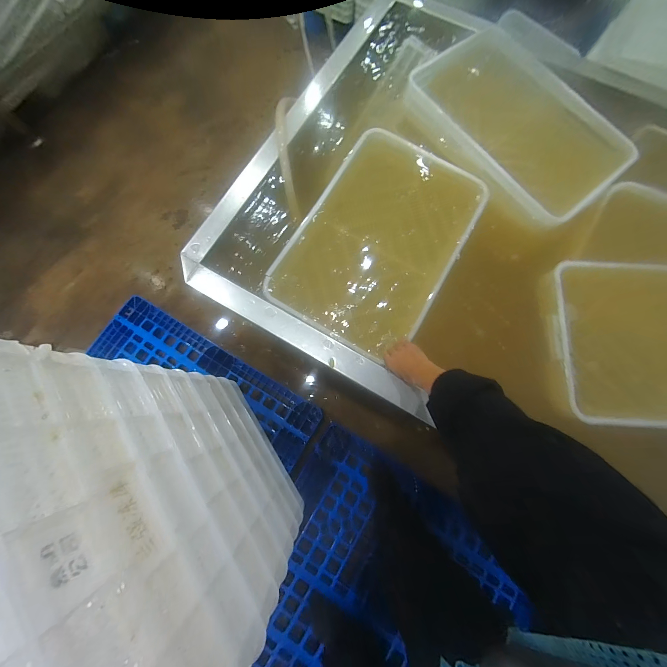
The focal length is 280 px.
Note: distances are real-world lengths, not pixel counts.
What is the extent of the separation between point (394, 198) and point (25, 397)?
2.921 ft

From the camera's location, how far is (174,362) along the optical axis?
1232mm

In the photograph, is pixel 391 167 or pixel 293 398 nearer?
pixel 391 167

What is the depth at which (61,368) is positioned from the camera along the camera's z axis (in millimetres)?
420

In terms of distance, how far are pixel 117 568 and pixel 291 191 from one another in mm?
870

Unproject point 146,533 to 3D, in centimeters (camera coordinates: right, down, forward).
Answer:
(-26.5, 28.3, 39.7)

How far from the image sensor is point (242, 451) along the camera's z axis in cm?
82.9

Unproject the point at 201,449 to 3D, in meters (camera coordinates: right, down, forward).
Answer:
(-0.297, 0.261, 0.630)

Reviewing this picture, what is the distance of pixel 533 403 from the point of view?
72.2 centimetres

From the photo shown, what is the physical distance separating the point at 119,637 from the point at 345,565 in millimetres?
965

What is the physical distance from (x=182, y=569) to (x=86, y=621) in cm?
15.7

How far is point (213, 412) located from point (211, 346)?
0.508 metres

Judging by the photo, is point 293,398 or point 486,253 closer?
point 486,253

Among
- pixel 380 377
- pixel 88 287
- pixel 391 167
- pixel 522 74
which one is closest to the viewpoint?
pixel 380 377

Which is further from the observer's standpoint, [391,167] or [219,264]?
[391,167]

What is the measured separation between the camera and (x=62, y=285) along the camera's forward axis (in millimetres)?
1501

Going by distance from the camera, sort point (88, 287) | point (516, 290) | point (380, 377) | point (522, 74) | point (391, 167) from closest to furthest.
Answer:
1. point (380, 377)
2. point (516, 290)
3. point (391, 167)
4. point (522, 74)
5. point (88, 287)

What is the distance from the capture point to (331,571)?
1.033 meters

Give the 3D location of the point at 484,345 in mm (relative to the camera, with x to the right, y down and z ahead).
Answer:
(380, 30, 708)

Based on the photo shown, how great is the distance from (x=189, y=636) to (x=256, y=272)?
0.677m

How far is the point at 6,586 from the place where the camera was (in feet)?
0.777

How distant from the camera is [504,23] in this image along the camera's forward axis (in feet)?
4.330

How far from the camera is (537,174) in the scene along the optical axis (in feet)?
3.236
